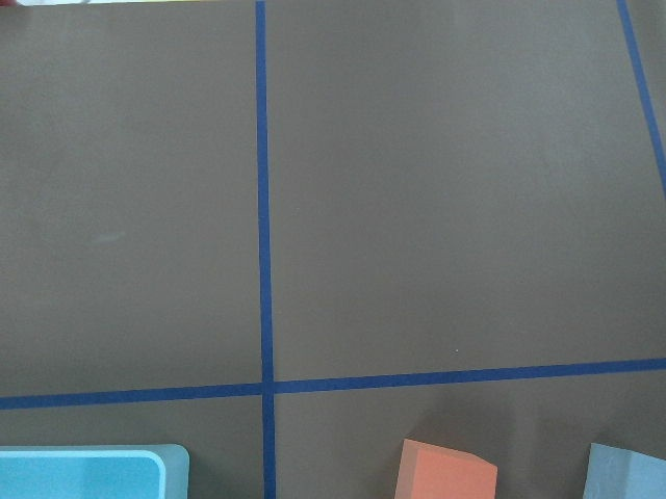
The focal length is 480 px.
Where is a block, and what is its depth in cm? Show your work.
Pixel: (433, 472)
Edges: (399, 469), (495, 478)
Apparent size = sqrt((495 - 399)^2 + (478 - 469)^2) = 96 px
Actual size ≈ 7.6 cm
Depth = focal length * actual size / apparent size = 480 * 7.6 / 96 = 38.0 cm
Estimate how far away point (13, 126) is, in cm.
46.7
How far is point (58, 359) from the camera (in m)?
0.418
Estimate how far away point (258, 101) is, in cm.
48.5
